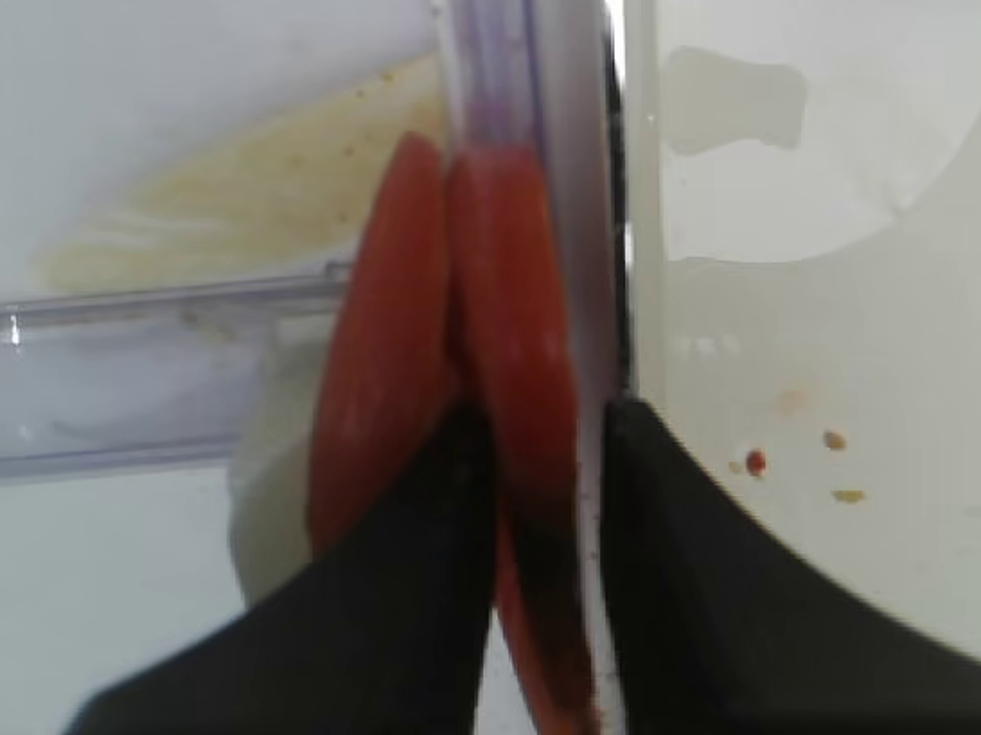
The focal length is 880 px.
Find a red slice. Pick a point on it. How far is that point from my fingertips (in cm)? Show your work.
Where the fingertips would meet: pixel (551, 465), depth ~ 12.1 cm
Red slice: pixel (385, 383), depth ~ 10.0 cm
Ahead = object depth - fingertip depth = 10.0 - 12.1 = -2.1 cm
Right of the fingertips ~ -1.9 cm
Down from the fingertips ~ -1.4 cm
Distance = sqrt(ahead**2 + right**2 + down**2) = sqrt((-2.1)**2 + (-1.9)**2 + (-1.4)**2) = 3.2 cm
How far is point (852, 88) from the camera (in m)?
0.139
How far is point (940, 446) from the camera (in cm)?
16.9
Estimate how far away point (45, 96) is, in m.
0.136
